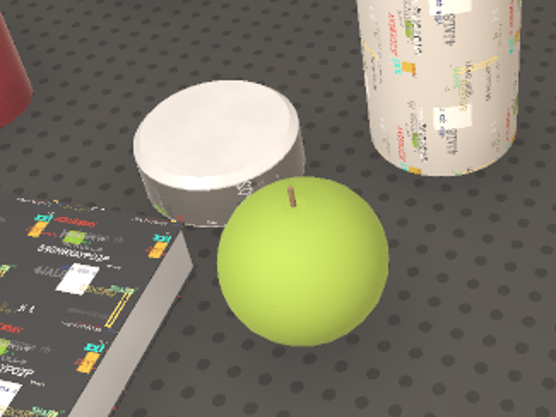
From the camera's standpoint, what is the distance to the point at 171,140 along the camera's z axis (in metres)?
0.468

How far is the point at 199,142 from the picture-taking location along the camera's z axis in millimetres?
464

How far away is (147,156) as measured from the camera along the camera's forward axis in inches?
18.21

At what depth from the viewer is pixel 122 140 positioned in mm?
530

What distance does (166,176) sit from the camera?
1.483 ft

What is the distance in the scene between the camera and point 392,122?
451 millimetres
